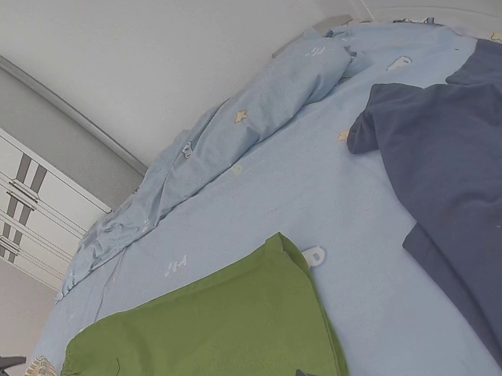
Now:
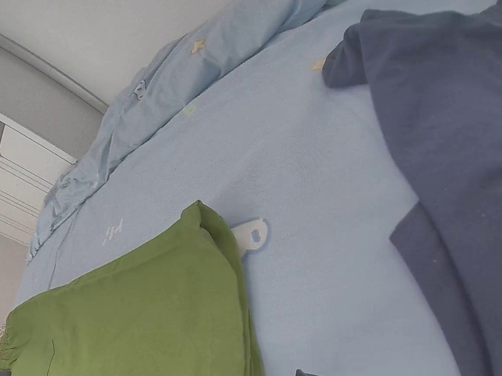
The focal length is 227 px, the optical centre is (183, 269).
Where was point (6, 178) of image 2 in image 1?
[41, 220]
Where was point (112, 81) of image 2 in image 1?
[146, 141]
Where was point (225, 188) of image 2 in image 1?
[286, 228]
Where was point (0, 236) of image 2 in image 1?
[26, 276]
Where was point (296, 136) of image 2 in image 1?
[334, 190]
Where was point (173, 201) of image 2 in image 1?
[240, 239]
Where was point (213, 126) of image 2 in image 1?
[264, 182]
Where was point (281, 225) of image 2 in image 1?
[334, 248]
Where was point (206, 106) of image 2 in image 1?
[254, 166]
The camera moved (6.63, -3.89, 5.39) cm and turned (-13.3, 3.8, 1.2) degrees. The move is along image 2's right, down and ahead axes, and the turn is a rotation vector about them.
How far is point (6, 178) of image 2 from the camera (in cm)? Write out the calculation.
Match in image 1: (41, 220)
Lens distortion: too large to triangulate
Depth ≈ 127.6 cm
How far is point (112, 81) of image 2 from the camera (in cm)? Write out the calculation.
Match in image 1: (146, 141)
Lens distortion: too large to triangulate
Depth ≈ 113.7 cm
